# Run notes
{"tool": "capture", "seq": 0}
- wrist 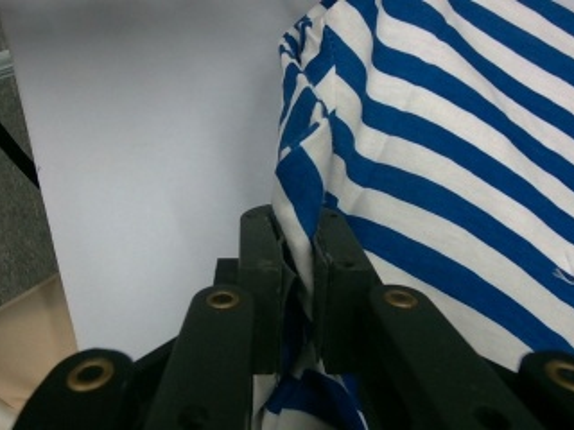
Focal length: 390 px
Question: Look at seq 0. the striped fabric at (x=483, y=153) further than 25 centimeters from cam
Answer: Nope.

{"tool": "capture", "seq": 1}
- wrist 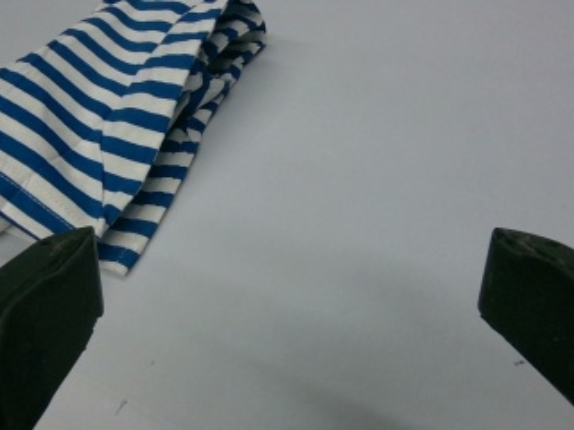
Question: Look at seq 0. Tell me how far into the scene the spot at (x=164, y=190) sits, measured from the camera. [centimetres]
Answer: 14.1

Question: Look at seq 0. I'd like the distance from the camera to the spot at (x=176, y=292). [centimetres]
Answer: 12.6

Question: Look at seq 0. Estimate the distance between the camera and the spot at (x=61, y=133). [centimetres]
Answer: 15.1

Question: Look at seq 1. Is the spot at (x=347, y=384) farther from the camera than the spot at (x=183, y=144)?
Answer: Nope.

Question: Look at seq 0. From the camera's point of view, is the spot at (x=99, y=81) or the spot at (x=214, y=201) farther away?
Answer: spot at (x=99, y=81)

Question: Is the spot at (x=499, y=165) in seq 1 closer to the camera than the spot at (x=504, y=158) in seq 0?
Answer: Nope.

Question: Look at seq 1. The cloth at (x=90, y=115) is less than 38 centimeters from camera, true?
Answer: Yep.

